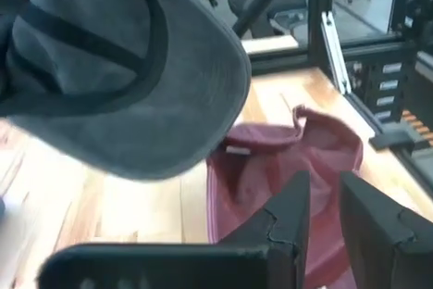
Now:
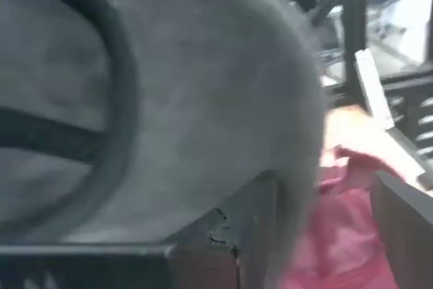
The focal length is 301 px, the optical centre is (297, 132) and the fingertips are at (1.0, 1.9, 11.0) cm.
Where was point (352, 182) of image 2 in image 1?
[310, 140]
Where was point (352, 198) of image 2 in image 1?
[310, 154]
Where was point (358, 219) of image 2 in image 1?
[315, 174]
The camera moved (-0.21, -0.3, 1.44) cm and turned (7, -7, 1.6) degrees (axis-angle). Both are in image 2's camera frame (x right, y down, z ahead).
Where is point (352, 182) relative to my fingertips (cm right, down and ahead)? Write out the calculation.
In image 1: (310, 140)
Lens distortion: small
Corrected for the turn = (310, 140) rotated by (-7, 7, -1.6) degrees = (348, 177)
Shift in y = 177 − 182 = -5 px, too small to triangulate
Depth ≈ 35.9 cm
Right of the camera = (x − centre x) × depth / focal length = (352 − 297) × 35.9 / 301 = 6.6 cm
Down from the camera = (y − centre y) × depth / focal length = (182 − 132) × 35.9 / 301 = 6.0 cm
From the fingertips = (right, down, depth) − fingertips = (6.6, 6.0, 35.9) − (1.0, 1.9, 11.0) = (5.6, 4.1, 24.9) cm
Would closing now pinch that exact spot? no
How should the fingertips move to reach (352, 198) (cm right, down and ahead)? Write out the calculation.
In image 1: (310, 154)
Lens distortion: small
Corrected for the turn = (310, 154) rotated by (-7, 7, -1.6) degrees = (349, 191)
Shift in y = 191 − 198 = -7 px, too small to triangulate
Depth ≈ 33.6 cm
Right of the camera = (x − centre x) × depth / focal length = (352 − 297) × 33.6 / 301 = 6.1 cm
Down from the camera = (y − centre y) × depth / focal length = (198 − 132) × 33.6 / 301 = 7.4 cm
From the fingertips = (right, down, depth) − fingertips = (6.1, 7.4, 33.6) − (1.0, 1.9, 11.0) = (5.1, 5.5, 22.6) cm
Would closing now pinch that exact spot? no
